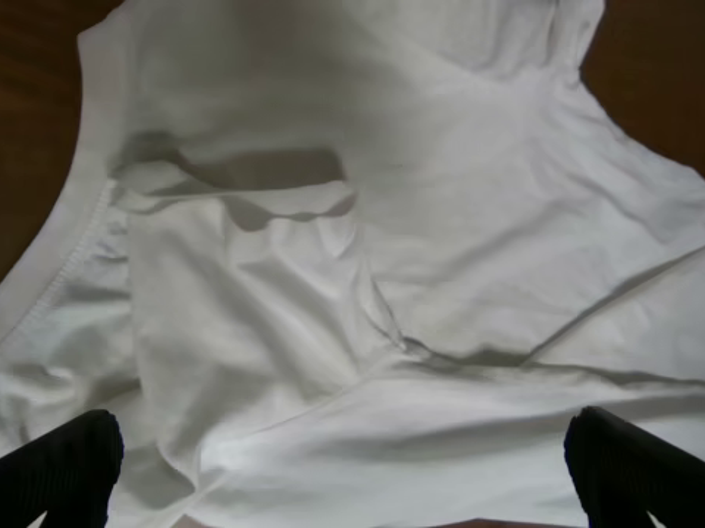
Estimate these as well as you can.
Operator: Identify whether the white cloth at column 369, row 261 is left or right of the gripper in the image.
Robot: My answer: right.
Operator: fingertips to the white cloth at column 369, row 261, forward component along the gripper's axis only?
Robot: Estimated 0.181 meters.
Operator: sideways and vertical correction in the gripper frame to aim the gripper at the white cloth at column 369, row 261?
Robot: Go 0.014 meters right and 0.049 meters down.
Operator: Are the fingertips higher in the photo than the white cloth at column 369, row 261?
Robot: No.
